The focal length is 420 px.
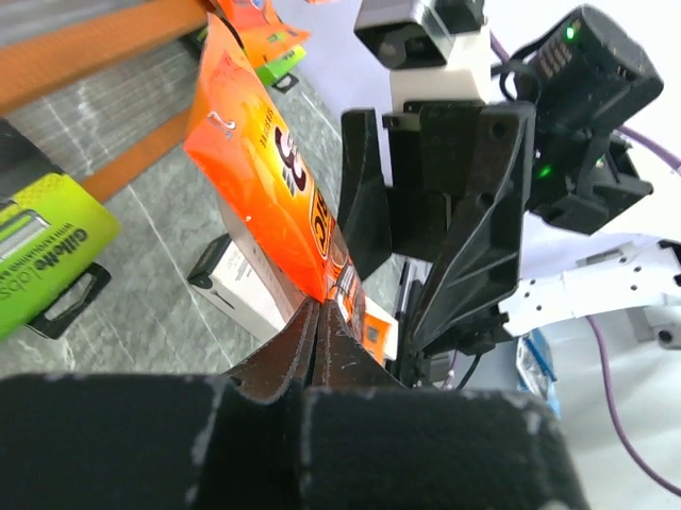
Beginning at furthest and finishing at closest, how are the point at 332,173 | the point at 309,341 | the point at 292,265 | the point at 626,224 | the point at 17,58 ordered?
the point at 332,173
the point at 626,224
the point at 17,58
the point at 292,265
the point at 309,341

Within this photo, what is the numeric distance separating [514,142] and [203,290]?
0.288 m

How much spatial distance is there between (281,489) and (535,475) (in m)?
0.050

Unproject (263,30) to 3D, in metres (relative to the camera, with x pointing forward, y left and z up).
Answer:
(0.279, 0.051, 0.153)

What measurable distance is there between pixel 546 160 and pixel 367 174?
0.432 feet

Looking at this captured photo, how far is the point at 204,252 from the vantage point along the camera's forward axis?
15.58 inches

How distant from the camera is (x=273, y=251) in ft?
0.415

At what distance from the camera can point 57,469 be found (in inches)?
1.16

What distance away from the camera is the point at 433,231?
0.259 m

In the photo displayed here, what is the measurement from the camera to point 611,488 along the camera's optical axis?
1.088m

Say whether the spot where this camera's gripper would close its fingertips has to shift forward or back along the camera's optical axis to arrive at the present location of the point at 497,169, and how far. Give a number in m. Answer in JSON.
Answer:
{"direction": "forward", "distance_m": 0.042}

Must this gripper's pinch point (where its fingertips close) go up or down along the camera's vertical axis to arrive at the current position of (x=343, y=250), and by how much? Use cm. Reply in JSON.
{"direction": "up", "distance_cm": 2.1}

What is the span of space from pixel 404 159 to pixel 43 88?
0.186 m

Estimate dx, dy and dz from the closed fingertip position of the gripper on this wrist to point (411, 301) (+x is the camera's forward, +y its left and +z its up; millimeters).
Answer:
(513, -120, -52)

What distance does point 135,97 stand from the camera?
39.7cm

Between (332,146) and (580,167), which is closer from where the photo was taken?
(580,167)

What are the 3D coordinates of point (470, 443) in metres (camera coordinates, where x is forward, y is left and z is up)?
(0.031, -0.010, -0.014)

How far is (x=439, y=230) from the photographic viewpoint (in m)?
0.256

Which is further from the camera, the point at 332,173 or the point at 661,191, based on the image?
the point at 332,173

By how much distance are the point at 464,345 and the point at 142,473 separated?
58.0 cm

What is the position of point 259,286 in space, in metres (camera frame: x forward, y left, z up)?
(0.394, 0.075, -0.027)

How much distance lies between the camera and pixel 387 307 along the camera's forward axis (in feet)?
2.037

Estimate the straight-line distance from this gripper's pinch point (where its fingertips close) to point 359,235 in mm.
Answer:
108

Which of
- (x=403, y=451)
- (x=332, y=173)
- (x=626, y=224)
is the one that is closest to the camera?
(x=403, y=451)

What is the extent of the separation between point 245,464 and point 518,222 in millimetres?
195

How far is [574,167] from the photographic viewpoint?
0.278m
